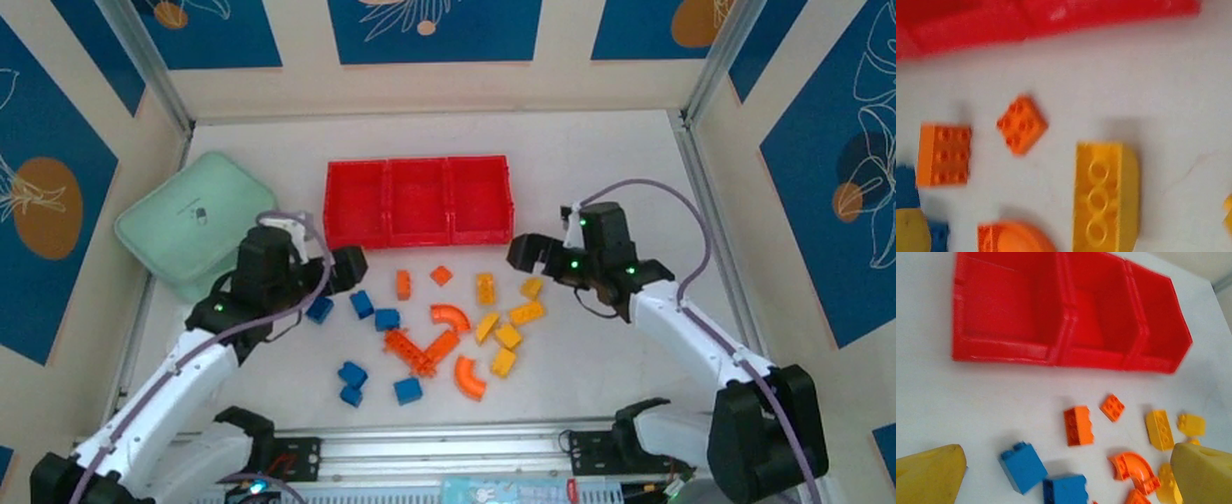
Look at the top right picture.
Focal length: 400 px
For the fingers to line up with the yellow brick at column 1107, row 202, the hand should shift 8 millimeters left.
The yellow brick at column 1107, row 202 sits 209 millimeters from the camera.
